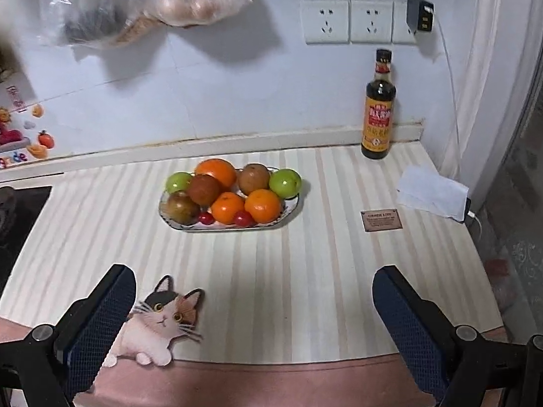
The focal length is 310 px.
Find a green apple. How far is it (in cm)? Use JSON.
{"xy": [284, 182], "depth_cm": 54.0}
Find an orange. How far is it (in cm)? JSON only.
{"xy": [261, 204], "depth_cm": 52.1}
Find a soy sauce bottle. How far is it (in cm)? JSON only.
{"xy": [380, 92], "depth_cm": 53.8}
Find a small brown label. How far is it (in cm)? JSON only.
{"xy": [375, 220], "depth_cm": 52.9}
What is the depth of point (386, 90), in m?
0.534
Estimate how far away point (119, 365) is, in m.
0.381
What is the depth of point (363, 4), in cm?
46.7
